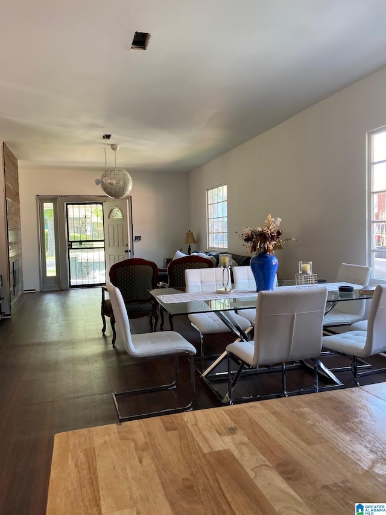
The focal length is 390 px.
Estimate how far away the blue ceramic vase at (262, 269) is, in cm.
326.0
